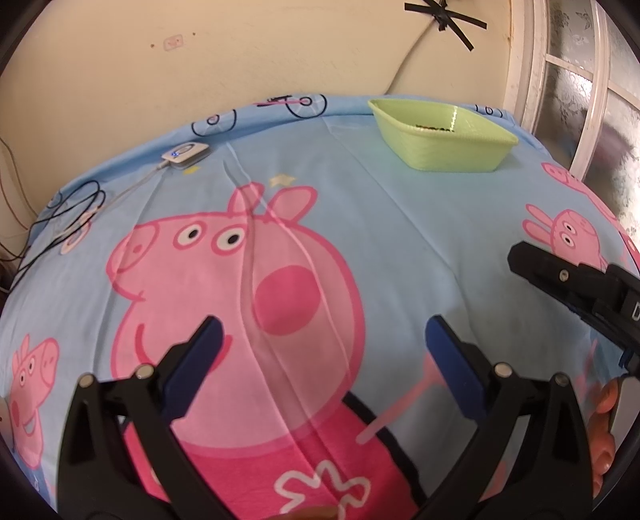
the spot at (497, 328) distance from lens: 119 mm
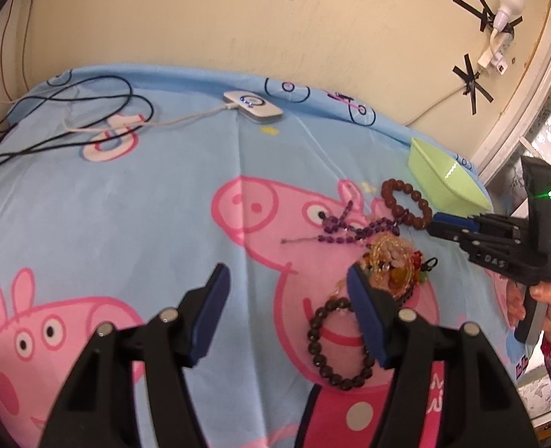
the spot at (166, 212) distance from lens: 179 mm
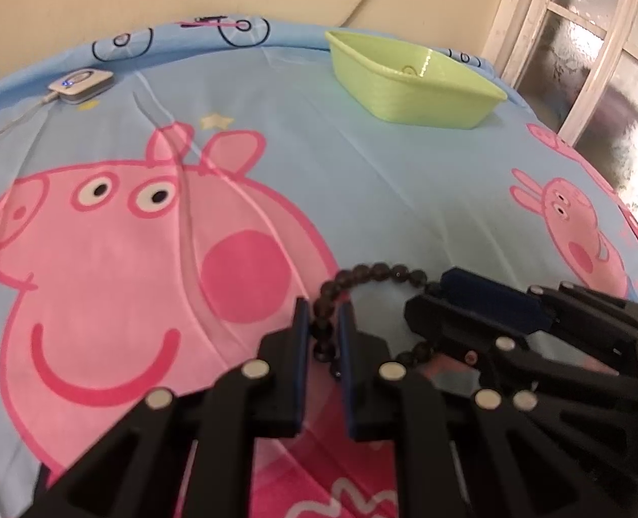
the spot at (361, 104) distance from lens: 276 mm
